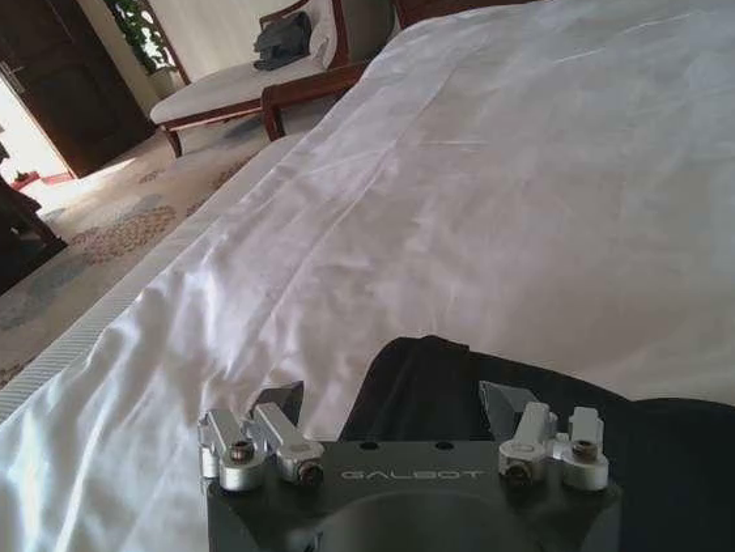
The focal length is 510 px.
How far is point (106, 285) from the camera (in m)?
2.358
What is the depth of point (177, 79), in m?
4.600
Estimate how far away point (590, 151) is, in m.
0.578
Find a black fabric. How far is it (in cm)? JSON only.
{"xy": [280, 43], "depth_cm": 312.7}
